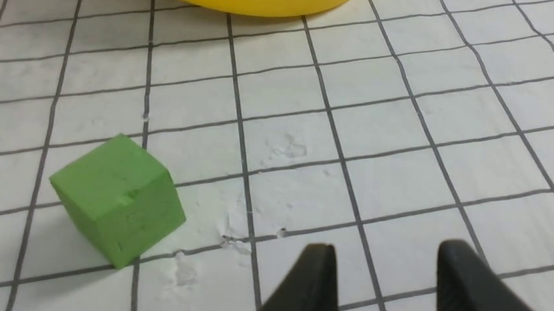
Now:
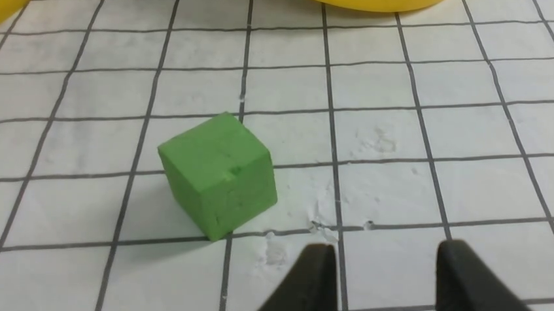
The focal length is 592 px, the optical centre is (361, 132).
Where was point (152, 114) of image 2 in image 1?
[50, 144]
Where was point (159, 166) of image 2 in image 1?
[56, 198]
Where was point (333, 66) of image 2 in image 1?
[241, 75]
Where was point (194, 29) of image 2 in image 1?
[93, 50]
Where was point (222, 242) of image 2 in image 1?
[129, 268]
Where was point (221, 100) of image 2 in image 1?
[123, 121]
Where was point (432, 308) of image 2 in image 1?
[347, 307]
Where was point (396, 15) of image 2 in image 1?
[303, 18]
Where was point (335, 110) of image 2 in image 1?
[244, 120]
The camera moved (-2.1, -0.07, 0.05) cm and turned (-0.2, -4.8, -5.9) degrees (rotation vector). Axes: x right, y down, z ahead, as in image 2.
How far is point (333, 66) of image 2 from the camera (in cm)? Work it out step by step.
Match in image 1: (241, 75)
Lens distortion: small
Without the rotation = (241, 75) rotated by (0.2, 4.8, 5.9) degrees = (298, 64)
Shift in x = 298 - 333 = -35 px
Pixels from centre = 298 - 361 = -63 px
Depth = (focal length * move right - pixels from centre * move ahead) / shift = (592 * (-2.1) - (-63) * 0.05) / (-35) = (-1243.2 - (-3.15)) / (-35) = -1240.05 / (-35) = 35.4 cm
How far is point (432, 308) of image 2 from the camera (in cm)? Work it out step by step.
Match in image 1: (347, 307)
Lens distortion: small
Without the rotation = (347, 307) rotated by (0.2, 4.8, 5.9) degrees = (379, 305)
Shift in x = 379 - 432 = -53 px
Pixels from centre = 379 - 361 = 18 px
Depth = (focal length * move right - pixels from centre * move ahead) / shift = (592 * (-2.1) - 18 * 0.05) / (-53) = (-1243.2 - 0.9) / (-53) = -1244.1 / (-53) = 23.5 cm
